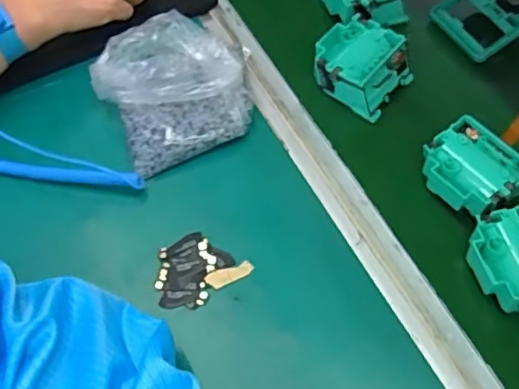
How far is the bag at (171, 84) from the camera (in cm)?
51.7
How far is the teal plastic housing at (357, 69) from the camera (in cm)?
54.8
